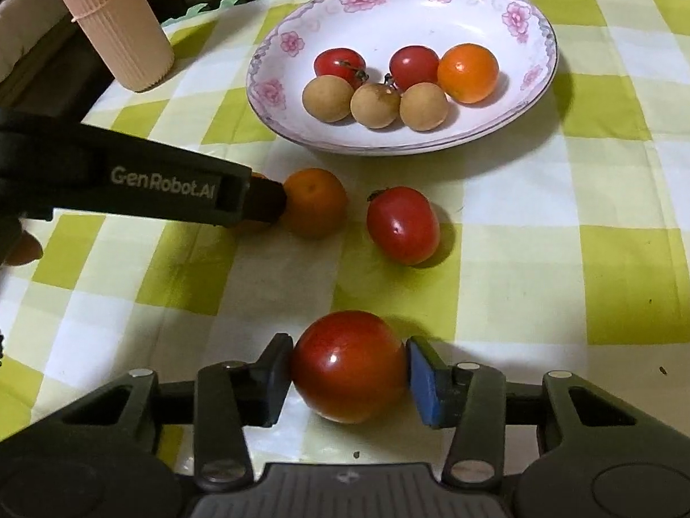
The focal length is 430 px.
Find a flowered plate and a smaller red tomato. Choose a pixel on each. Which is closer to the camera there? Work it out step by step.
Flowered plate: at (537, 22), depth: about 20.4 cm
Smaller red tomato: at (403, 224), depth: about 17.2 cm
Comparison: 17.2 < 20.4
Closer: smaller red tomato
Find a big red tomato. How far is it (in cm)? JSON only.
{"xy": [348, 365], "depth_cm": 11.9}
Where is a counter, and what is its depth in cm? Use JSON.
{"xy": [628, 204], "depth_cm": 17.1}
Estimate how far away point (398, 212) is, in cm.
17.3
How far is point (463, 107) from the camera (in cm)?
21.5
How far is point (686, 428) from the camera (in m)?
0.117
